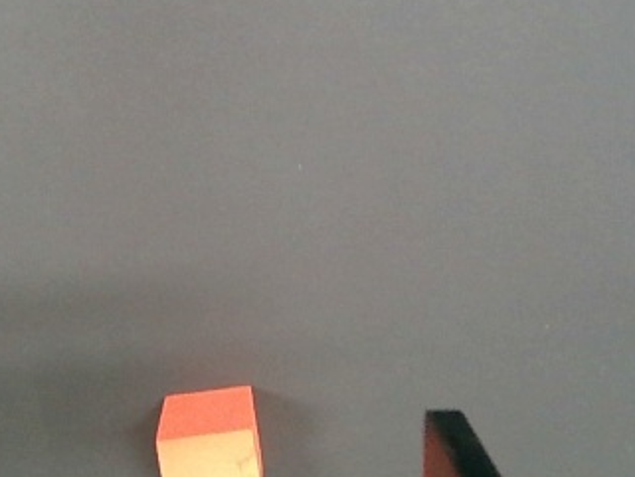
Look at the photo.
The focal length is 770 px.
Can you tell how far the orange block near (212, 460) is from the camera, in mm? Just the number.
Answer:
487
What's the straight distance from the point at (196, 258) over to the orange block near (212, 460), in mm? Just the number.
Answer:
128
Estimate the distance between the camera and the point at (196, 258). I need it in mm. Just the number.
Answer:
512
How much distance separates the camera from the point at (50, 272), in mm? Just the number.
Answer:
504
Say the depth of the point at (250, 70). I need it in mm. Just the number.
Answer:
484
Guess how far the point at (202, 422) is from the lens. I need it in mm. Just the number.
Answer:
498
